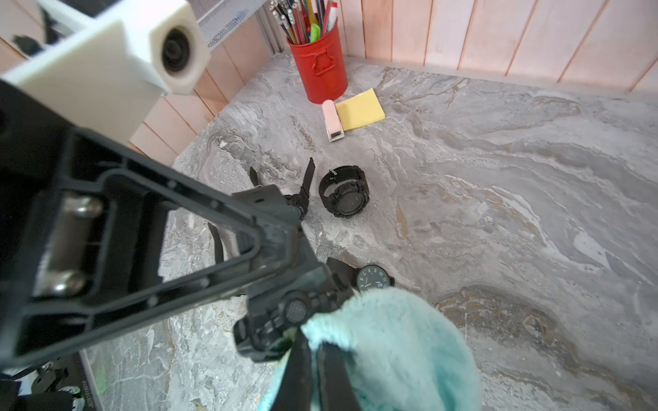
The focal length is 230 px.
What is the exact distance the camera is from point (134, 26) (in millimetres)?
91

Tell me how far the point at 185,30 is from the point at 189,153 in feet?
1.67

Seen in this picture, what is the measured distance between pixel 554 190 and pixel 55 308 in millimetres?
419

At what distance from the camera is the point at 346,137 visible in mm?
420

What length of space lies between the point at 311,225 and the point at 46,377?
0.45 m

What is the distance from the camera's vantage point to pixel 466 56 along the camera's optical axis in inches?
16.48

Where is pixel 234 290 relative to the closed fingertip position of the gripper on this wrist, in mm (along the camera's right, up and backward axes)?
(-34, 22, 14)

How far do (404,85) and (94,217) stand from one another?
48.3 cm

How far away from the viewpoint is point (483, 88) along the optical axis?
1.238 ft

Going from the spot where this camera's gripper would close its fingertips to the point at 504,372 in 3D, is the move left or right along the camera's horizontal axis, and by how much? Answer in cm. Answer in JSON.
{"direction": "right", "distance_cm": 17.3}

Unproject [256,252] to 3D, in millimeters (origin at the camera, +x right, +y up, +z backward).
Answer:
(-21, -16, -82)

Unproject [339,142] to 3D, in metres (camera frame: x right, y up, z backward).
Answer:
(0.044, 0.102, -0.419)

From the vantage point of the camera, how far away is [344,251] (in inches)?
12.55

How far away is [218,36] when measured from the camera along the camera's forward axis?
0.48 meters

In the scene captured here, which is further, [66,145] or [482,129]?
[482,129]

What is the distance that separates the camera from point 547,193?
0.28 meters

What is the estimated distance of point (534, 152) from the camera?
0.30m

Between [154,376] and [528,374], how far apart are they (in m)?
0.44

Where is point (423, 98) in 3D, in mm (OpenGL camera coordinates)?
(192, 173, -407)

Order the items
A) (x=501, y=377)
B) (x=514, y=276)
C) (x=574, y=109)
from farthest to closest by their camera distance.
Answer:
1. (x=574, y=109)
2. (x=514, y=276)
3. (x=501, y=377)

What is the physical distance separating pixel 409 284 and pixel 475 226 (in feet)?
0.35

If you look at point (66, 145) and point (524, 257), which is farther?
point (524, 257)

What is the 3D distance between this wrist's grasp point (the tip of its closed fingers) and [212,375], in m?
0.29

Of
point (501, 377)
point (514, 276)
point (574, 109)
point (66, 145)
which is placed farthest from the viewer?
point (574, 109)

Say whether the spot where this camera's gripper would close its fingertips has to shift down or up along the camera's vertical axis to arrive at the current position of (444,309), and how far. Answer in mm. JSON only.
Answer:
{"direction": "down", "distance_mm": 59}

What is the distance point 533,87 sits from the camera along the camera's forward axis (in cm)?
35.0

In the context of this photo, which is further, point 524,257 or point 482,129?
point 482,129
